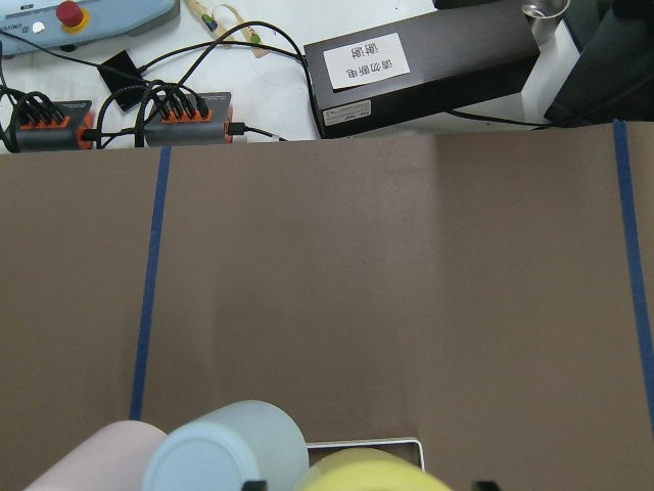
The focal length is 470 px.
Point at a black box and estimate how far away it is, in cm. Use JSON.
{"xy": [471, 55], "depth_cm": 47.3}
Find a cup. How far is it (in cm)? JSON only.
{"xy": [546, 20], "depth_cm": 48.9}
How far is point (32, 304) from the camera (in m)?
0.418
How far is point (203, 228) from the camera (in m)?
0.419
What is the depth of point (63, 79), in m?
0.596
